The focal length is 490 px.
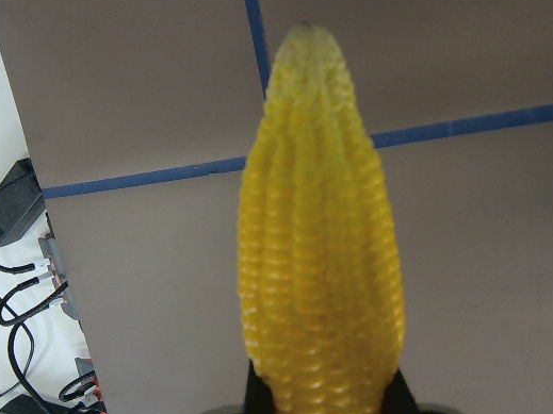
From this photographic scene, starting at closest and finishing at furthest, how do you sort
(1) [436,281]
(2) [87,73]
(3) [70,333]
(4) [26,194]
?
1. (1) [436,281]
2. (2) [87,73]
3. (4) [26,194]
4. (3) [70,333]

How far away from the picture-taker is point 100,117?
1.335 feet

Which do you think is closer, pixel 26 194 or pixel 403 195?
pixel 403 195

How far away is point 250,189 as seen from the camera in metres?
0.120

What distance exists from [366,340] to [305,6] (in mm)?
265

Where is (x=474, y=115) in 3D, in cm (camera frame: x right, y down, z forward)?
(12.4, -5.7, 30.5)

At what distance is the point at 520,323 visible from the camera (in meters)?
0.328

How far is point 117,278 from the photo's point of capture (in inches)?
17.55

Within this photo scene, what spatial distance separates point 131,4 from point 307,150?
0.314 meters

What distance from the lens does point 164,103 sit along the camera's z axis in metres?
0.382

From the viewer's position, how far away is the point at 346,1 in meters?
0.315

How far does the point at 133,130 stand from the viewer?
39.9cm

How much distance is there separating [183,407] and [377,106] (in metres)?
0.323

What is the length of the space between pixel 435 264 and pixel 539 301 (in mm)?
69

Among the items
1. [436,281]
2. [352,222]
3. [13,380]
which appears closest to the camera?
[352,222]

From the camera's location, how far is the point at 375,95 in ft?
1.062

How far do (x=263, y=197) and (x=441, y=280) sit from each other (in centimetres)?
25.7

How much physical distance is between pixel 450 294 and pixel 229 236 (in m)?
0.170

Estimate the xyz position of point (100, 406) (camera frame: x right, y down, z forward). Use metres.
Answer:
(-0.194, 0.221, 0.549)

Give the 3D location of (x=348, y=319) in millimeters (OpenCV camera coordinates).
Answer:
(17, 26, 115)

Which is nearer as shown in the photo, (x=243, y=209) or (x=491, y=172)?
(x=243, y=209)

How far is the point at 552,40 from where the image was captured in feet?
0.921

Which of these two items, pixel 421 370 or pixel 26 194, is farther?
pixel 26 194
